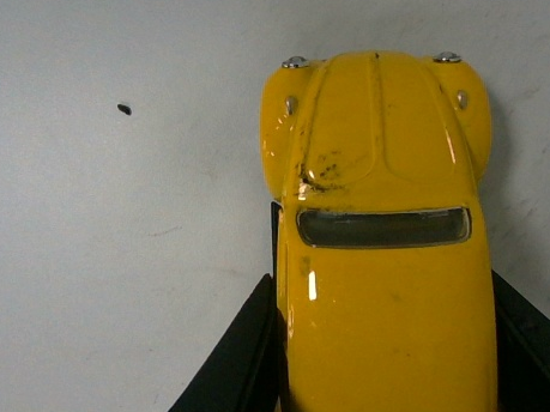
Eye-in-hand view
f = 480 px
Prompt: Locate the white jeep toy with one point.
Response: I can't tell, because I don't see any white jeep toy.

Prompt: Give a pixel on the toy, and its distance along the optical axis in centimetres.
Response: (x=385, y=282), 7.8 cm

